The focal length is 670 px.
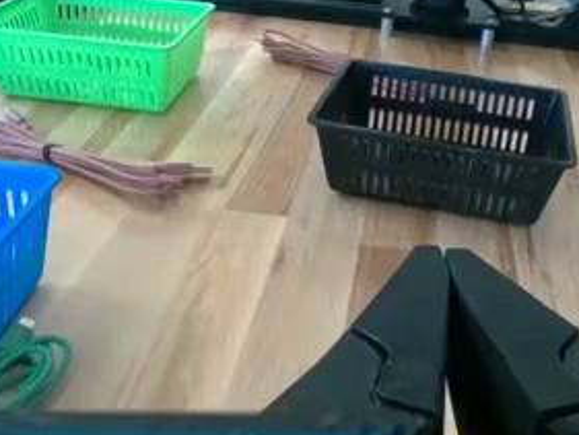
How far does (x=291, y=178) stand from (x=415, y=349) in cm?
37.6

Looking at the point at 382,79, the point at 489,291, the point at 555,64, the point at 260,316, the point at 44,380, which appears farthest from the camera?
the point at 555,64

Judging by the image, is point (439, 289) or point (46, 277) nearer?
point (439, 289)

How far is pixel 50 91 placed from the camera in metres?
0.527

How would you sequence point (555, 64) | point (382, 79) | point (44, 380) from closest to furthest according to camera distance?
point (44, 380)
point (382, 79)
point (555, 64)

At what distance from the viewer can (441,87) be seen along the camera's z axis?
46.4 cm

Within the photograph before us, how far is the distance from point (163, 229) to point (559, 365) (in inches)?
13.55

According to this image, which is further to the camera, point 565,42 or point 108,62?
point 565,42

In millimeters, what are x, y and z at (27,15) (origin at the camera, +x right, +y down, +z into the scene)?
(-210, -166, 568)

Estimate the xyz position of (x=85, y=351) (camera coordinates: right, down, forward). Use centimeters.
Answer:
(-8.8, 5.9, 31.5)

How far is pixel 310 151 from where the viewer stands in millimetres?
476

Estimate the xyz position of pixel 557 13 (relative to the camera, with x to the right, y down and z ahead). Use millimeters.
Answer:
(298, -227, 697)

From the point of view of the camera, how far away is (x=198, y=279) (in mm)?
357

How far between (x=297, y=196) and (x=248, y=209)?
0.033 meters

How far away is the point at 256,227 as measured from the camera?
15.58 inches

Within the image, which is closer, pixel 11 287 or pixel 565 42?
pixel 11 287

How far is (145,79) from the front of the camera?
503 millimetres

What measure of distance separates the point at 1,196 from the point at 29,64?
8.02 inches

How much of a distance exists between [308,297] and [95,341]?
0.100 m

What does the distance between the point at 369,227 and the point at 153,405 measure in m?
0.166

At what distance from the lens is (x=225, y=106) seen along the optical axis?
53.8cm

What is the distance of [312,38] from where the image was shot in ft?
2.257

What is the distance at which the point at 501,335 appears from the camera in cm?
7.3
